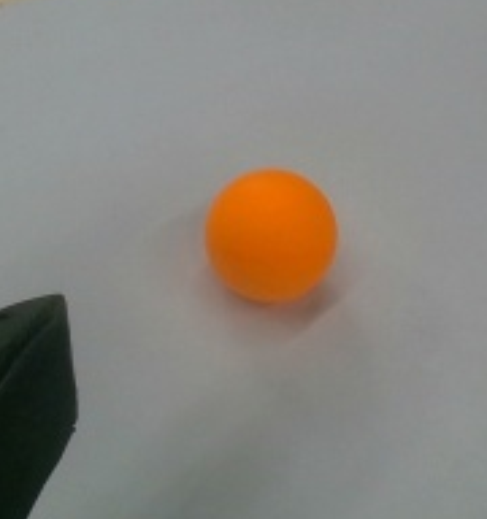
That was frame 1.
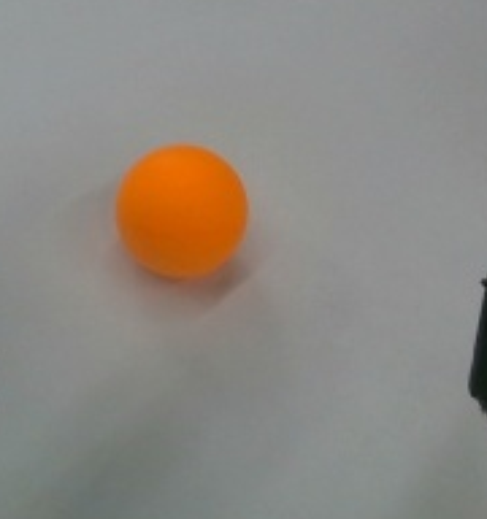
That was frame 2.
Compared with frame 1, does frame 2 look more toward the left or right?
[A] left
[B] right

B

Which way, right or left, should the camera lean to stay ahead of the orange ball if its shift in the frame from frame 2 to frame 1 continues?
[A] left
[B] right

B

